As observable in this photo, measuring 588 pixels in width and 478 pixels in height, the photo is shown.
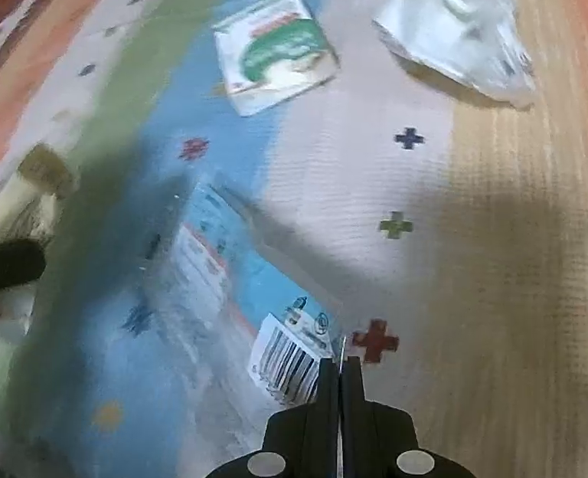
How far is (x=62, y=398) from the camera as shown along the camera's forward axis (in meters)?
0.259

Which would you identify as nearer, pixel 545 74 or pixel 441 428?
pixel 441 428

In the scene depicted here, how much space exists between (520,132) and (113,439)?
11.16 inches

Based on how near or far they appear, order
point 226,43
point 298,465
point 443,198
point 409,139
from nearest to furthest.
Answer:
point 298,465, point 443,198, point 409,139, point 226,43

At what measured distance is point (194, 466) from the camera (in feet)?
0.688

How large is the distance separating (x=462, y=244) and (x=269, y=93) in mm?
162

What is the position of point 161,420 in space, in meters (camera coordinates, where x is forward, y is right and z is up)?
(0.228, -0.071, -0.094)

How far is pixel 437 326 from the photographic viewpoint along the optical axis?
0.652 ft

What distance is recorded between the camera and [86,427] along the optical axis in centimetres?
24.4

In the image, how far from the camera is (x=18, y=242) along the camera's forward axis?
165 mm

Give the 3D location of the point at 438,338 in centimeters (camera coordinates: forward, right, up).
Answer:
(19.6, 6.3, -4.3)

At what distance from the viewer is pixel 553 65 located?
24.8cm

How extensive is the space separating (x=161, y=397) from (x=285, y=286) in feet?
0.401

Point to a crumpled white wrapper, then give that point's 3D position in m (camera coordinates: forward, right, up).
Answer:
(462,27), at (0.218, 0.086, 0.112)

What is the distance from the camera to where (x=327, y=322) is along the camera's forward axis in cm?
14.2

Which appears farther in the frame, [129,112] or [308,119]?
[129,112]

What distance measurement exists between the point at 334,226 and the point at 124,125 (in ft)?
0.709

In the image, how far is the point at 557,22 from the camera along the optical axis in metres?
0.264
